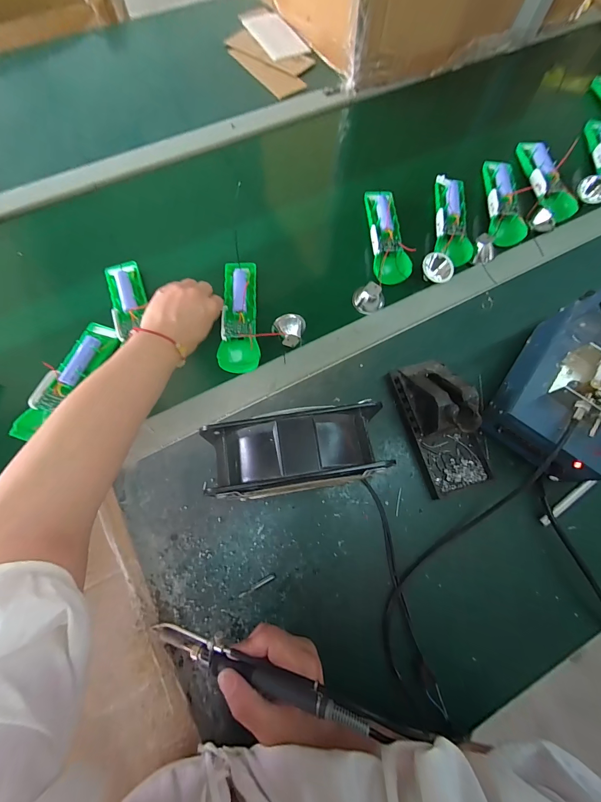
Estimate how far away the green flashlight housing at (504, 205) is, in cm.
47.7
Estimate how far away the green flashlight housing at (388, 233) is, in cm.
47.0
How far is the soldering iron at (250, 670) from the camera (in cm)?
26.6
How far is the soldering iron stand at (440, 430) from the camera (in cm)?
37.5
